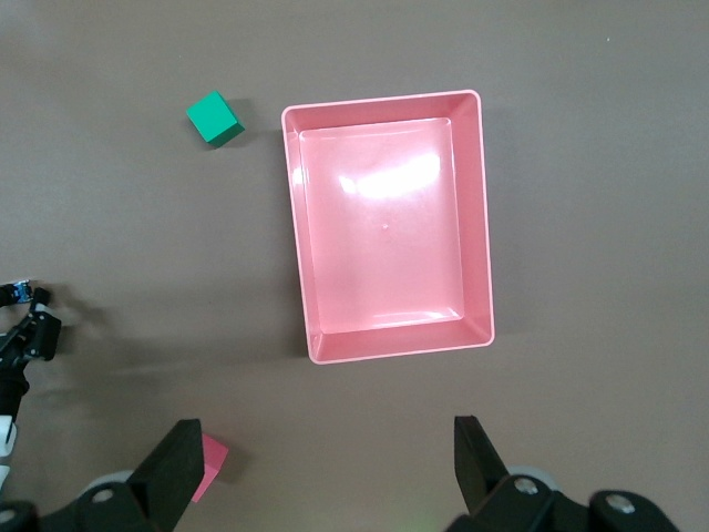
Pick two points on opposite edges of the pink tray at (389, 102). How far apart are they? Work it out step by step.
Real size ≈ 32.8 cm
Edge pixels: (379, 99), (403, 355)
Size in pixels = √((403 - 379)² + (355 - 99)²) = 257 px
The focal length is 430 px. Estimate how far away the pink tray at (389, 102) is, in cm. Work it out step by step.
Distance from the camera = focal length × real size / size in pixels = 430 × 32.8 / 257 = 54.9 cm
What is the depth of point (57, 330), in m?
0.581
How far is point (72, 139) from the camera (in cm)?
59.5
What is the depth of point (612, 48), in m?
0.601
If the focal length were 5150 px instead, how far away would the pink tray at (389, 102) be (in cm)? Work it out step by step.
Distance from the camera = focal length × real size / size in pixels = 5150 × 32.8 / 257 = 657.3 cm
